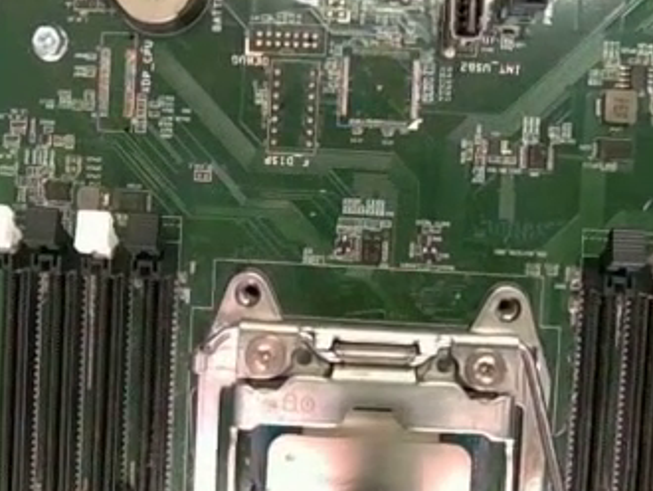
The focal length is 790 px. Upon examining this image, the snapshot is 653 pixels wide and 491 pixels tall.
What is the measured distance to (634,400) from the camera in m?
0.167

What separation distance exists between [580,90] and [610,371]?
0.060 metres

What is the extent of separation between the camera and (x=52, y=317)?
0.169 meters

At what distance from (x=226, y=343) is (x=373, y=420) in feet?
0.116

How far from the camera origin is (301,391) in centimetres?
16.5

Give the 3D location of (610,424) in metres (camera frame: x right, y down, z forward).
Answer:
(0.061, 0.038, 0.168)

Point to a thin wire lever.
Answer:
(559, 488)

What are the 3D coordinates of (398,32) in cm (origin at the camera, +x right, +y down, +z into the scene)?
(1.6, -4.6, 16.9)

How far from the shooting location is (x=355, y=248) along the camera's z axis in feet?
0.560

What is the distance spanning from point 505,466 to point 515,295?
0.037 meters

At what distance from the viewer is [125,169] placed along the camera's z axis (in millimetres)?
172

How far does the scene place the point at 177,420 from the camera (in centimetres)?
17.2

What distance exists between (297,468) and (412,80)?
0.282 ft

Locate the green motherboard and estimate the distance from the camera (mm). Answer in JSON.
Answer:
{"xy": [291, 149], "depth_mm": 170}

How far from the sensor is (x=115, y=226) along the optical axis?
0.166 m

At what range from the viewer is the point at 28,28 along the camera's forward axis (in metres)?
0.171
